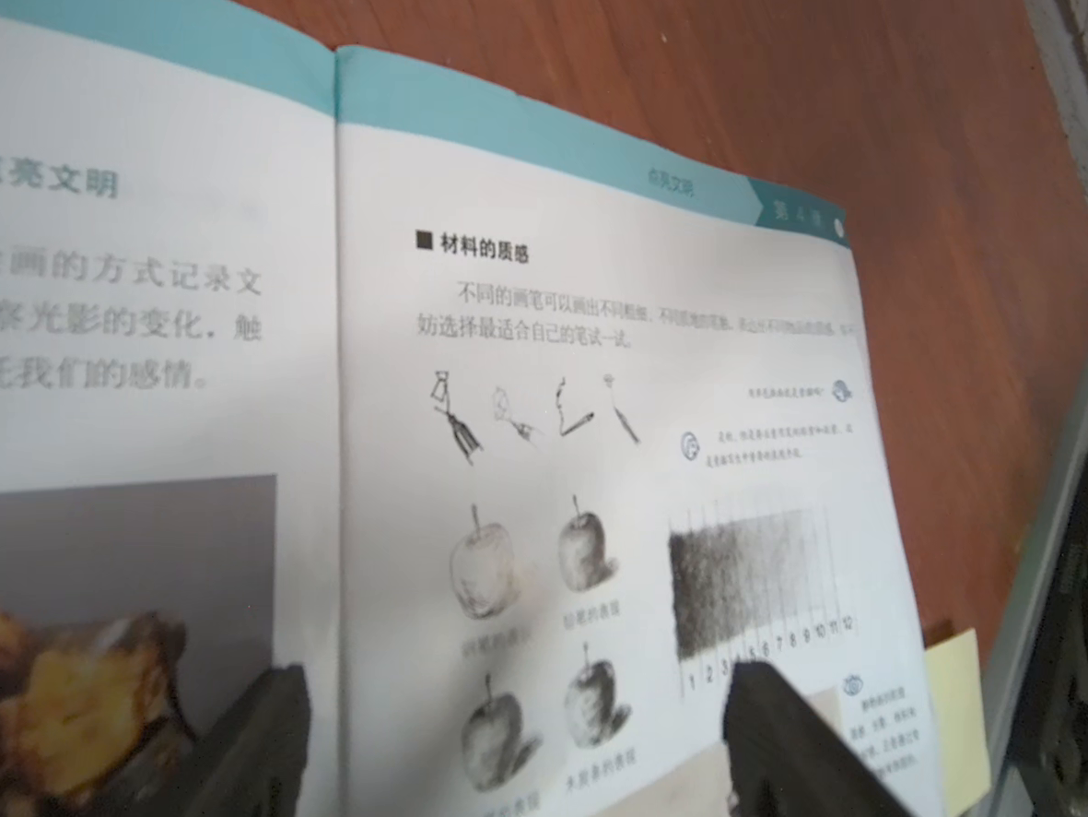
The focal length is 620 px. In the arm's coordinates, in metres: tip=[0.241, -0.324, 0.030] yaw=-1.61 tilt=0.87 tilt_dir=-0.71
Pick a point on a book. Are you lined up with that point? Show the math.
Book: at (190, 349)
Where the gripper would land if lowered vertically: (464, 640)
Gap right in the image ~ -0.047 m
Gap up in the image ~ 0.045 m
Image right, in the arm's axes = (cos(yaw), sin(yaw)) = (cos(-1.61), sin(-1.61)) = (-0.039, -0.999)
Image up, in the arm's axes = (-sin(yaw), cos(yaw)) = (0.999, -0.039)
Move = gap right * image right + gap up * image up = -0.047 * (-0.039, -0.999) + 0.045 * (0.999, -0.039) = (0.047, 0.045) m
Goal = tip + move = (0.241, -0.324) + (0.047, 0.045) = (0.288, -0.279) m
Length of the move = sqrt(0.047**2 + 0.045**2) = 0.065 m
Lined up (within 0.02 m)? 0.065 >= 0.02, so no
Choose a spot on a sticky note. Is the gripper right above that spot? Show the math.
Sticky note: at (952, 660)
Where the gripper would land if lowered vertically: (464, 640)
Gap right in the image ~ 0.199 m
Gap up in the image ~ -0.039 m
Image right, in the arm's axes = (cos(yaw), sin(yaw)) = (cos(-1.61), sin(-1.61)) = (-0.039, -0.999)
Image up, in the arm's axes = (-sin(yaw), cos(yaw)) = (0.999, -0.039)
Move = gap right * image right + gap up * image up = 0.199 * (-0.039, -0.999) + (-0.039) * (0.999, -0.039) = (-0.047, -0.197) m
Goal = tip + move = (0.241, -0.324) + (-0.047, -0.197) = (0.194, -0.521) m
Length of the move = sqrt((-0.047)**2 + (-0.197)**2) = 0.203 m
Lined up (within 0.02 m)? 0.203 >= 0.02, so no
